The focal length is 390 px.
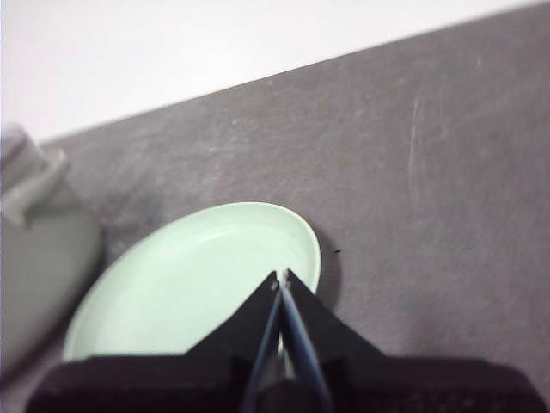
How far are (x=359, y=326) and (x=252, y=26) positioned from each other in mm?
632

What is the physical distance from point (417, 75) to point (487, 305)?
1.292ft

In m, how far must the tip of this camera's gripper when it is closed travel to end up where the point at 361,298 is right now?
0.15

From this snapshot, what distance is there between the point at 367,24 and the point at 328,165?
405 mm

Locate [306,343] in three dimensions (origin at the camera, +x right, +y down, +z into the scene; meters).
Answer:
(0.005, 0.030, 0.085)

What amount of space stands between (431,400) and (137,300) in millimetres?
316

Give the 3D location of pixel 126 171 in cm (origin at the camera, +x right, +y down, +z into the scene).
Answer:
(-23.9, -5.2, 59.8)

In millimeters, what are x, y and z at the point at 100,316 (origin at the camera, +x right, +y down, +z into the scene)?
(-148, 90, 317)

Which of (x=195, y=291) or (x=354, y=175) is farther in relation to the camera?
(x=354, y=175)

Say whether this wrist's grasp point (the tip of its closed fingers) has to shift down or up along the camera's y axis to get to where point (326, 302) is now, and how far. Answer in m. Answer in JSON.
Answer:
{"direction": "down", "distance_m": 0.042}

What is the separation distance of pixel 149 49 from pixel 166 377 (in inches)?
32.46

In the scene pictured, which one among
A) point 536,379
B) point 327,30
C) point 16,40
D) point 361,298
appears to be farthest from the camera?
point 16,40

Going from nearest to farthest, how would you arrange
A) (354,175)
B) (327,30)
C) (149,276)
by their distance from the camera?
1. (149,276)
2. (354,175)
3. (327,30)

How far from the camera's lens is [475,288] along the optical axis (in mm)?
243

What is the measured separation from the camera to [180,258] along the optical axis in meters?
0.36

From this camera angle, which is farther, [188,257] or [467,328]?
[188,257]

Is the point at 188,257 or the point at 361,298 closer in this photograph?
the point at 361,298

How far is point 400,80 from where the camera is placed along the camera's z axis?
1.782 ft

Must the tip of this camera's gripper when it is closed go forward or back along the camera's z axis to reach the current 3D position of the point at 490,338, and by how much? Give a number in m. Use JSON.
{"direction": "forward", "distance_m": 0.082}

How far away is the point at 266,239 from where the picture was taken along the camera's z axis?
0.34m

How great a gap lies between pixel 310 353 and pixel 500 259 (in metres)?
0.22

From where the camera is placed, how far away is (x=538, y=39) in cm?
50.8

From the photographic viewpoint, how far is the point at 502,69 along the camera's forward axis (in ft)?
1.54

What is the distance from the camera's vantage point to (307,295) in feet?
0.36

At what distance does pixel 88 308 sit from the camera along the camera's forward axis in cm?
31.6

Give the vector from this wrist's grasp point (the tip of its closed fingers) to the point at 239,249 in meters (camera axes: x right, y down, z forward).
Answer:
(-0.037, 0.013, 0.207)

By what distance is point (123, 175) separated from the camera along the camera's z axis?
592 millimetres
